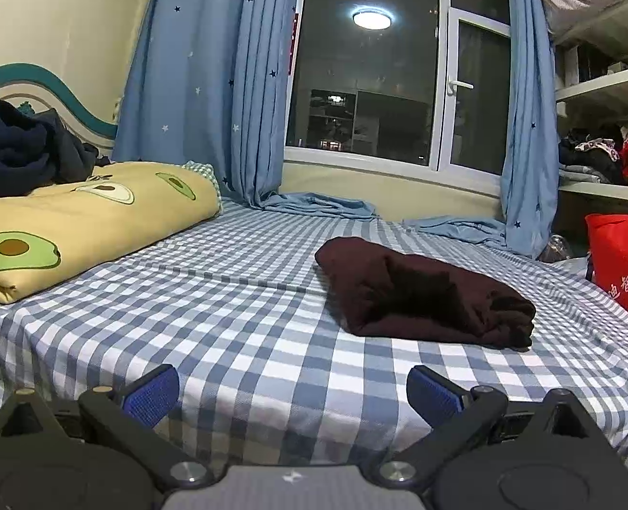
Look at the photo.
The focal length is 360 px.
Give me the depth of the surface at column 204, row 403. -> 280 millimeters
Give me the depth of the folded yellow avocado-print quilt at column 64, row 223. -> 488 millimeters
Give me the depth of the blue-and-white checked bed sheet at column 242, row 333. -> 388 millimeters
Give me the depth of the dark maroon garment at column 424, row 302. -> 433 millimeters
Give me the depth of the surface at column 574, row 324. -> 560 millimeters
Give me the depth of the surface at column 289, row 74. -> 1700 millimeters
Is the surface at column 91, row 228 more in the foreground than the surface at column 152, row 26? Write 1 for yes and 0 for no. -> 1
